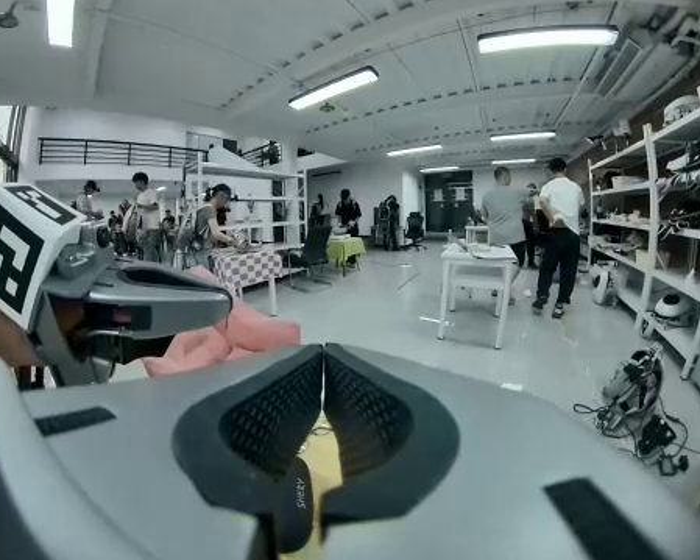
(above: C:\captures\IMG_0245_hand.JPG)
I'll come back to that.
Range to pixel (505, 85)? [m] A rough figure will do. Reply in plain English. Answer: The estimated depth of pixel (505, 85) from the camera is 2.2 metres.
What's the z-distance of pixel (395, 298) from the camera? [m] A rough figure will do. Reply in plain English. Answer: Pixel (395, 298) sits 3.2 metres from the camera.
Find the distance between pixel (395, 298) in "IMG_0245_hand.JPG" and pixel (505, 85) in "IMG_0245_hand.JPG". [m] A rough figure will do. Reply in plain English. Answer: The segment joining pixel (395, 298) in "IMG_0245_hand.JPG" and pixel (505, 85) in "IMG_0245_hand.JPG" has a length of 3.4 metres.
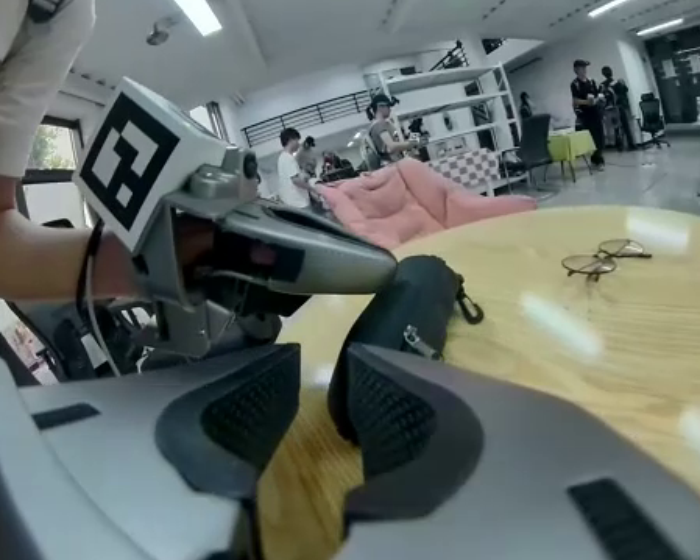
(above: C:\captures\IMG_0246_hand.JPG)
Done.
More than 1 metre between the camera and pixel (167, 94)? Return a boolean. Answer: True
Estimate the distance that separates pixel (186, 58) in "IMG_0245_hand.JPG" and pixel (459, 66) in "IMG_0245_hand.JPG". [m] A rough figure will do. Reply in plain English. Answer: The actual distance between pixel (186, 58) in "IMG_0245_hand.JPG" and pixel (459, 66) in "IMG_0245_hand.JPG" is close to 3.2 metres.
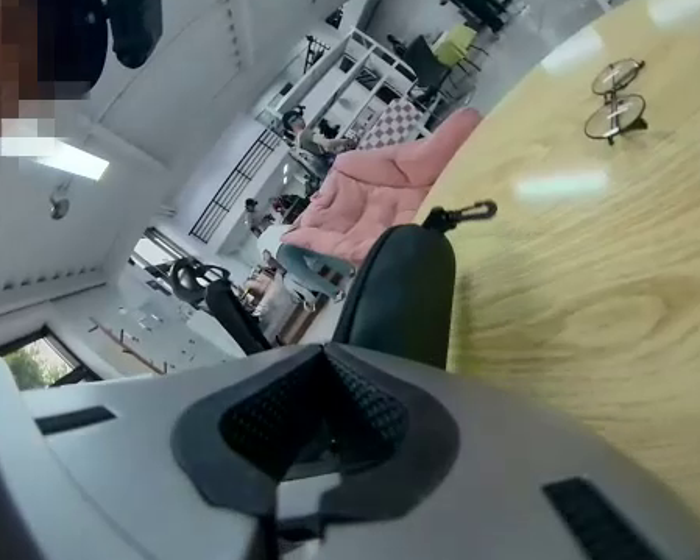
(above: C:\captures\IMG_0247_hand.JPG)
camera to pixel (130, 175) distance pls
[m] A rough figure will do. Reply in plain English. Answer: The distance from the camera to pixel (130, 175) is 1.9 metres.
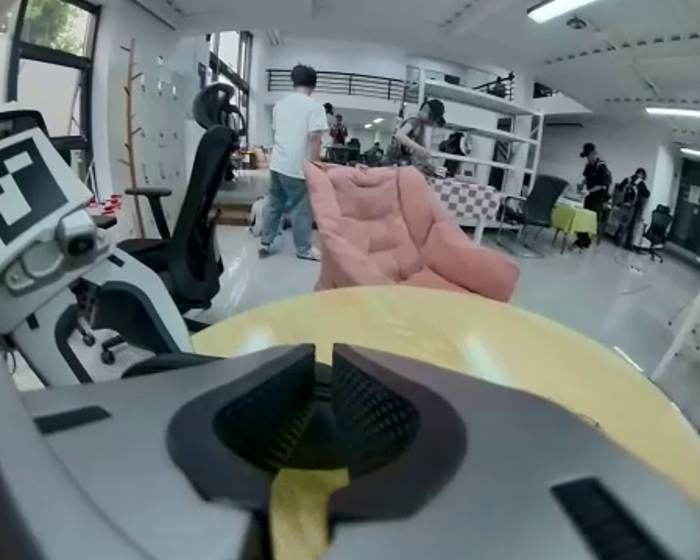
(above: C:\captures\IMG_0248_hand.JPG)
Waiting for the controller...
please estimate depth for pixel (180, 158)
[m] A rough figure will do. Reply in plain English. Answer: The camera depth at pixel (180, 158) is 2.2 metres.
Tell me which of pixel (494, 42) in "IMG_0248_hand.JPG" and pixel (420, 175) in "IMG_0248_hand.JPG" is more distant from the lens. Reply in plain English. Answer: Between pixel (494, 42) in "IMG_0248_hand.JPG" and pixel (420, 175) in "IMG_0248_hand.JPG", the more distant from the lens is pixel (494, 42) in "IMG_0248_hand.JPG".
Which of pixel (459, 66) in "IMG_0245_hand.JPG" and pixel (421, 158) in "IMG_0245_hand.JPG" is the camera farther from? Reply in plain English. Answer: Of pixel (459, 66) in "IMG_0245_hand.JPG" and pixel (421, 158) in "IMG_0245_hand.JPG", the more remote from the camera is pixel (421, 158) in "IMG_0245_hand.JPG".
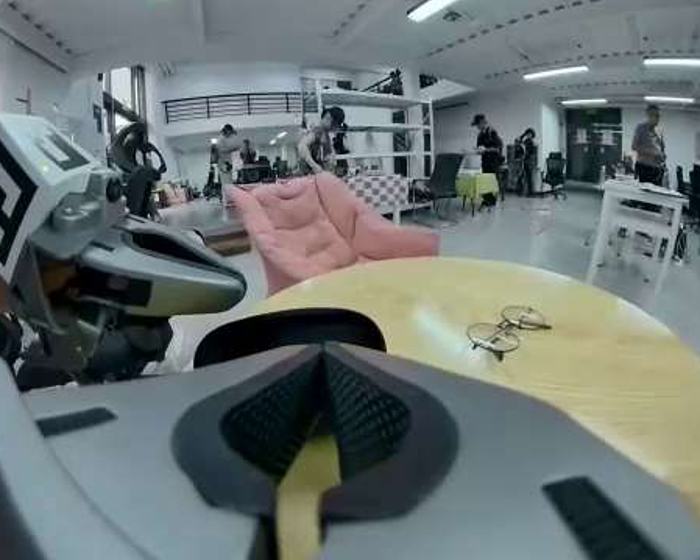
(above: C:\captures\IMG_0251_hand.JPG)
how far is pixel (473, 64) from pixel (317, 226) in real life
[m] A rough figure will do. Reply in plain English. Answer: A straight line from pixel (317, 226) to pixel (473, 64) would be 5.0 metres long.
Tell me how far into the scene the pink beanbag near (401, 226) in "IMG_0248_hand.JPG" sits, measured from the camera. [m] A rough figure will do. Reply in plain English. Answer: The picture puts the pink beanbag near (401, 226) in "IMG_0248_hand.JPG" at a depth of 1.1 metres.
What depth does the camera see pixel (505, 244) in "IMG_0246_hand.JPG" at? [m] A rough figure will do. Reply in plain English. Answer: Looking through the camera, pixel (505, 244) in "IMG_0246_hand.JPG" is about 0.3 metres away.
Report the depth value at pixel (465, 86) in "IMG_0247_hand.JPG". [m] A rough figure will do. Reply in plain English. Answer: Pixel (465, 86) in "IMG_0247_hand.JPG" has a depth from the camera of 2.5 metres.
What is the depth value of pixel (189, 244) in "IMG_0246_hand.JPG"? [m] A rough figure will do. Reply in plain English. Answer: Pixel (189, 244) in "IMG_0246_hand.JPG" has a depth from the camera of 0.1 metres.
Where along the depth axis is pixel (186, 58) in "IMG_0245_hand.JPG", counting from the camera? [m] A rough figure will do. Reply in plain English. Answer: Pixel (186, 58) in "IMG_0245_hand.JPG" is at a depth of 1.4 metres.
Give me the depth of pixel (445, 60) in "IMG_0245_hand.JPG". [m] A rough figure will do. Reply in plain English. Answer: From where the picture was taken, pixel (445, 60) in "IMG_0245_hand.JPG" is about 1.9 metres away.
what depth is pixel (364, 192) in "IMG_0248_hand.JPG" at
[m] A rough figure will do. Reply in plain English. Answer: The z-distance from the camera to pixel (364, 192) in "IMG_0248_hand.JPG" is 1.0 metres.
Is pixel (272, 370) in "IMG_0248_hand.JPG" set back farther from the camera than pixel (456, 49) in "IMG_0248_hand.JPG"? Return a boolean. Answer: False
